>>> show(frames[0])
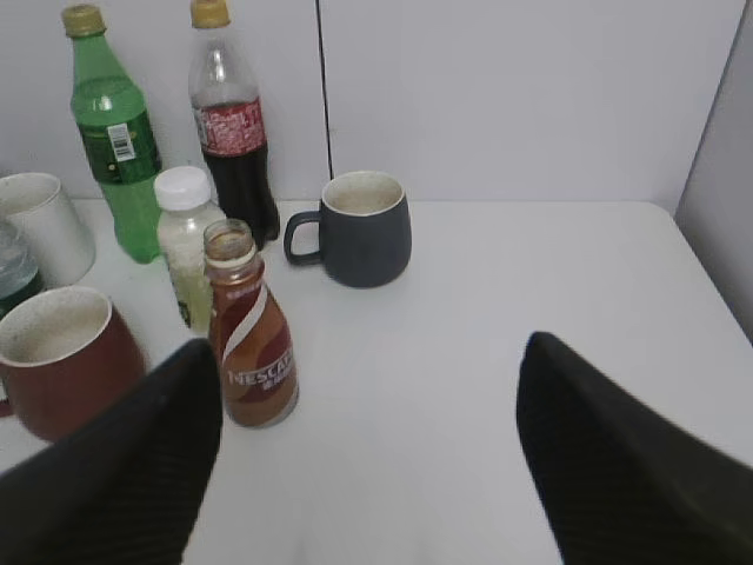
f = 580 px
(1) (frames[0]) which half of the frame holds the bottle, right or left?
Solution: Left.
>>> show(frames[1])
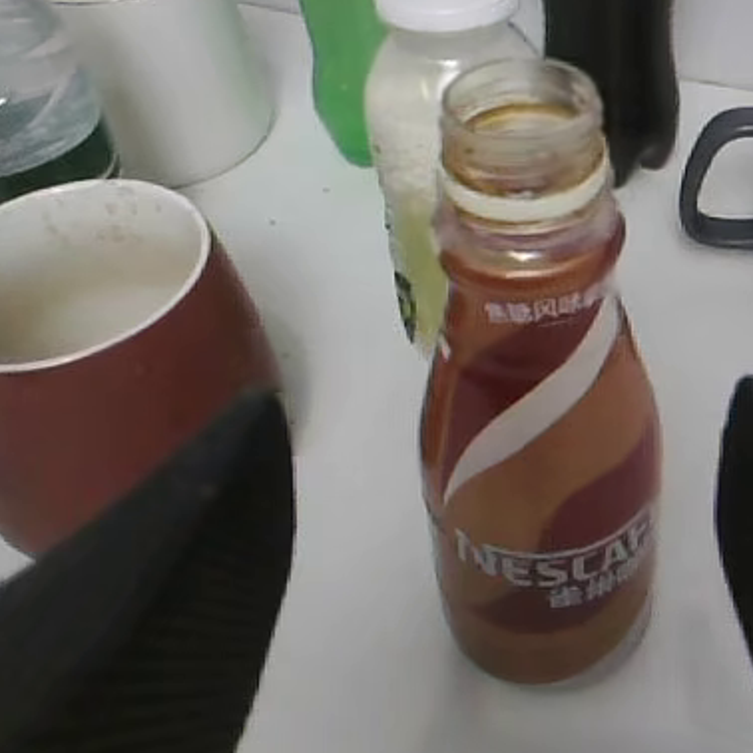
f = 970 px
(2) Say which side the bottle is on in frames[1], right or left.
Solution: Right.
